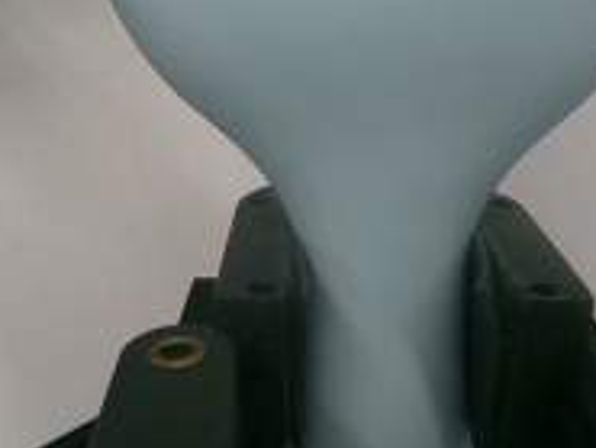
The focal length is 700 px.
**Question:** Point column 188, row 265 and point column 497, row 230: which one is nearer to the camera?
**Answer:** Point column 497, row 230

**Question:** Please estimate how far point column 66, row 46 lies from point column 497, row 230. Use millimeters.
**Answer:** 205 mm

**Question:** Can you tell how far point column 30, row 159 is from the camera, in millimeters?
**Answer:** 223 mm

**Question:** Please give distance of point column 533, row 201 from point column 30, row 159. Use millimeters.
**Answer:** 154 mm

